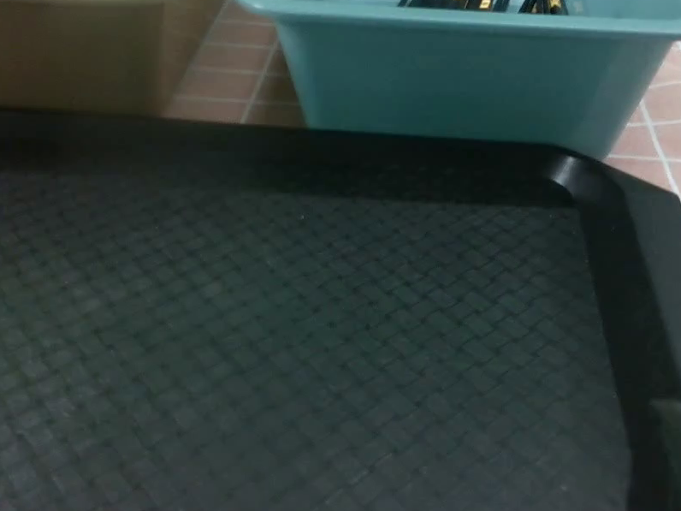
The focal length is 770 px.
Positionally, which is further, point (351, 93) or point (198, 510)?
point (351, 93)

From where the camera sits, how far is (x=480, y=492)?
256mm

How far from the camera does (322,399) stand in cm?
29.2

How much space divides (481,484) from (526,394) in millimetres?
46

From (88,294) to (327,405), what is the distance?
121 mm

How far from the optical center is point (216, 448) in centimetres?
27.7

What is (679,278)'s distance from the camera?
29.5 centimetres

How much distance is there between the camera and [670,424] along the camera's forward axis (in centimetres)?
9.8

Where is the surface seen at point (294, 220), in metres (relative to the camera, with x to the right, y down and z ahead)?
(-0.022, -0.017, 0.382)

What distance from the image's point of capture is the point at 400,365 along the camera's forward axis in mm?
304

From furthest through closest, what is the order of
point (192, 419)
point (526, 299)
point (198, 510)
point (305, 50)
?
point (305, 50) > point (526, 299) > point (192, 419) > point (198, 510)

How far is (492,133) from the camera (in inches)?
16.34

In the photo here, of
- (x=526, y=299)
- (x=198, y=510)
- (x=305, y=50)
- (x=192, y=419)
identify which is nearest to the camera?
(x=198, y=510)

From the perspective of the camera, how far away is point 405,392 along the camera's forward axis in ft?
0.961

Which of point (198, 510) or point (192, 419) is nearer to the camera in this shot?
point (198, 510)

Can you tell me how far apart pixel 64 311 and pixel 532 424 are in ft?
0.642

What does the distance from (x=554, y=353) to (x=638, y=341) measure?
3.4cm

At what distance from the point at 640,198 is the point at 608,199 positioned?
1.9cm

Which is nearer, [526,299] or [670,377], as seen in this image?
[670,377]

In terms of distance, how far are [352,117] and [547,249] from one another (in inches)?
5.06

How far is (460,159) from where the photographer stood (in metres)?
0.413

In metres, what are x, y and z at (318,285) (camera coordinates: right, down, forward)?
(-0.009, 0.013, 0.343)

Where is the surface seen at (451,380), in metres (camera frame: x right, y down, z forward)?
(0.043, 0.048, 0.297)
